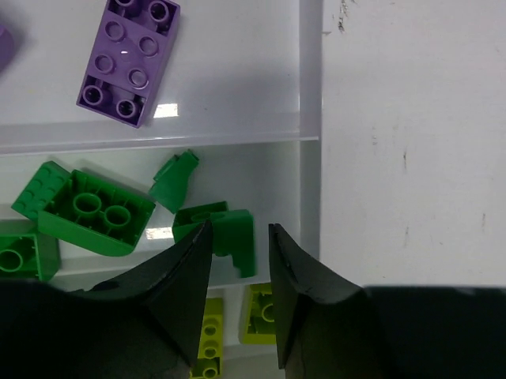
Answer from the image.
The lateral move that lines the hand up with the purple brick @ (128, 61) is 5.5 cm left.
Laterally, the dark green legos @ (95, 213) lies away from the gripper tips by 7.6 cm left.
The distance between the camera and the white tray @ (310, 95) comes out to 18.7 cm.
